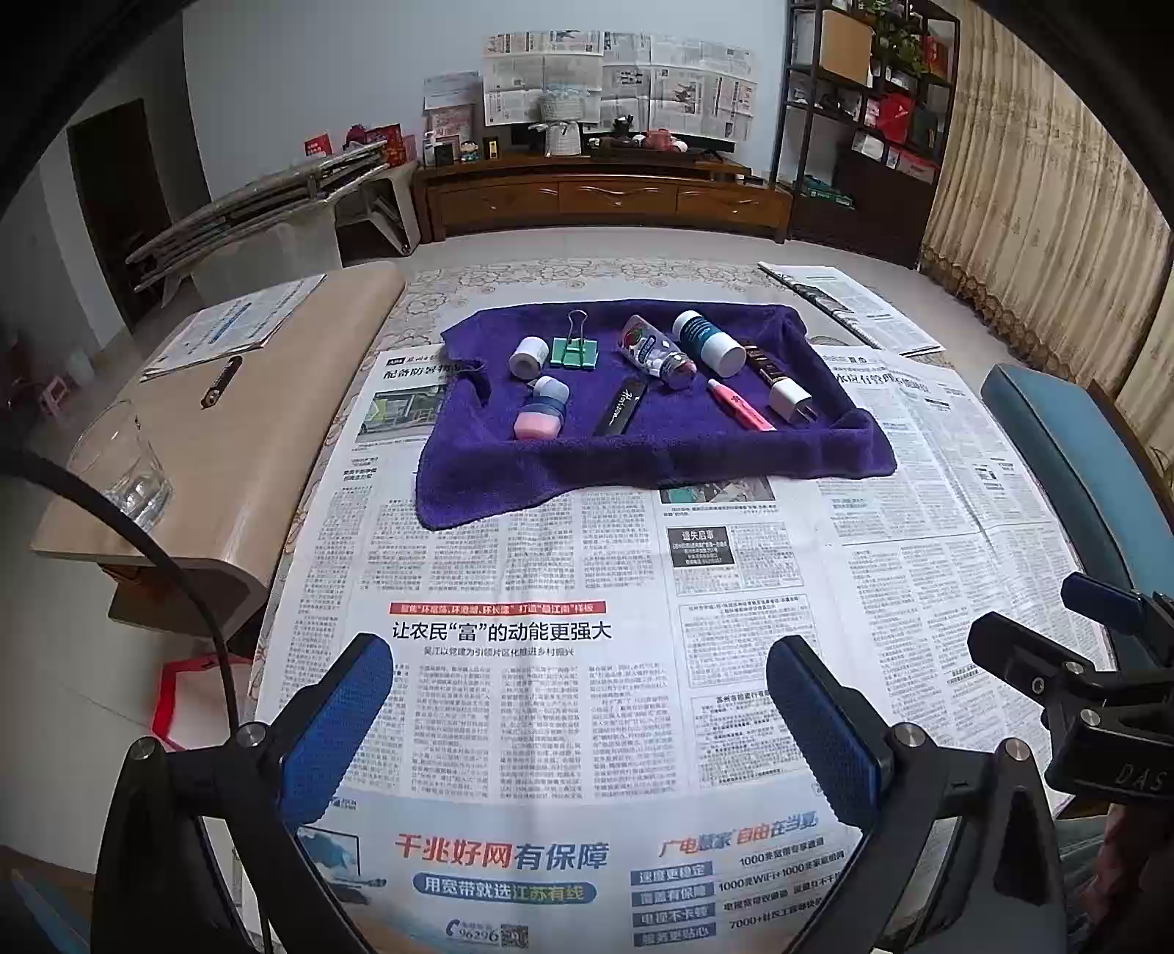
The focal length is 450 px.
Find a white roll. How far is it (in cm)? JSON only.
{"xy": [527, 358], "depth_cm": 37.5}
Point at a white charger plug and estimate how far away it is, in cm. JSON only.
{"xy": [789, 398], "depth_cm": 34.3}
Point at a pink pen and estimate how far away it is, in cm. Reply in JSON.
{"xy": [739, 404], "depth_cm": 35.3}
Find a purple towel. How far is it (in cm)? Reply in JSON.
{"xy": [654, 448], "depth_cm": 29.7}
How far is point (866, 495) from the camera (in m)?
0.32
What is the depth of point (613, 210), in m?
1.78
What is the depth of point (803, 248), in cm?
187.3
